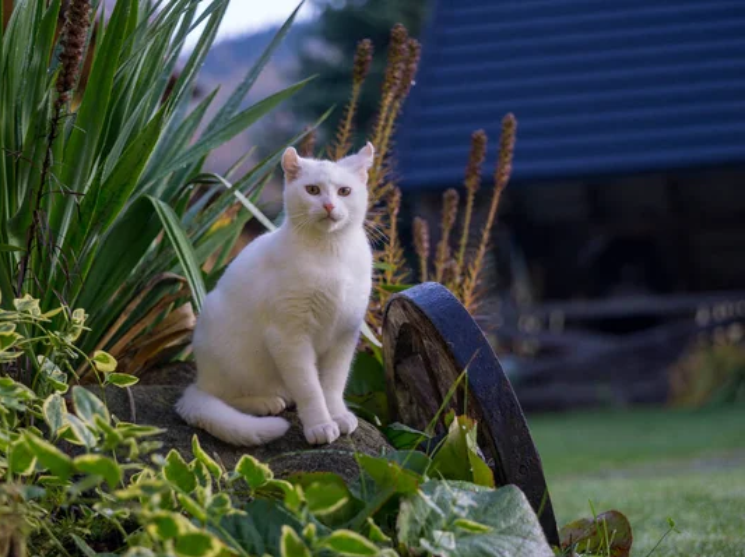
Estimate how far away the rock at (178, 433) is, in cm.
363.8
